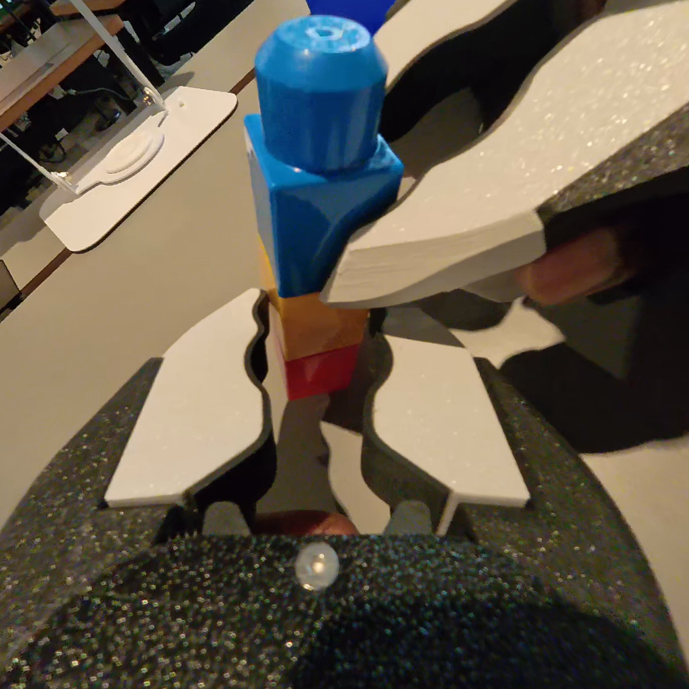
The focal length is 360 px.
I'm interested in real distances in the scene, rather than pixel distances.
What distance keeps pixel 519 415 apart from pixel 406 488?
31mm

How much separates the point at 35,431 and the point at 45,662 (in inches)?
9.98

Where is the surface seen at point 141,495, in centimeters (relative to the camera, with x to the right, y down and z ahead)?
(-3.5, 2.6, 6.2)

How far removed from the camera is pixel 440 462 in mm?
72

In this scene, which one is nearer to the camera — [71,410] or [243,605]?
[243,605]

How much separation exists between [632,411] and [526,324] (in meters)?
0.048

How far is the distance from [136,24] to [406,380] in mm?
2486

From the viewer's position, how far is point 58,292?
0.965 feet

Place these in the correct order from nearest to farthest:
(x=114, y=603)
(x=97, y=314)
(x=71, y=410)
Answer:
(x=114, y=603), (x=71, y=410), (x=97, y=314)

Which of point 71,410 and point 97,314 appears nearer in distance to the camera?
point 71,410

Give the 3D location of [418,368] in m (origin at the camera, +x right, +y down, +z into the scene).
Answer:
(0.019, 0.005, 0.093)

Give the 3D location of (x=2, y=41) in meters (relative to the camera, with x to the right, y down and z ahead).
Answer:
(-2.612, -2.326, 2.426)

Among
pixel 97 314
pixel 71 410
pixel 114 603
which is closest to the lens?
pixel 114 603

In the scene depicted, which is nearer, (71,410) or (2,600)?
(2,600)

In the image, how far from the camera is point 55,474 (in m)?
0.063

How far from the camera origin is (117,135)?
0.403 m

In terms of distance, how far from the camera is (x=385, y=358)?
9.9 cm

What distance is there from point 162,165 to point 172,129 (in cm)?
6.4

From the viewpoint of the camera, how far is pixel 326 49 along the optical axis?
0.197 feet

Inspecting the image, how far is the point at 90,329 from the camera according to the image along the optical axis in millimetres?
258

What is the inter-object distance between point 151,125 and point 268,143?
0.411 metres

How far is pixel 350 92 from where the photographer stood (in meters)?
0.063

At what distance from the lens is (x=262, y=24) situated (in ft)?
1.382
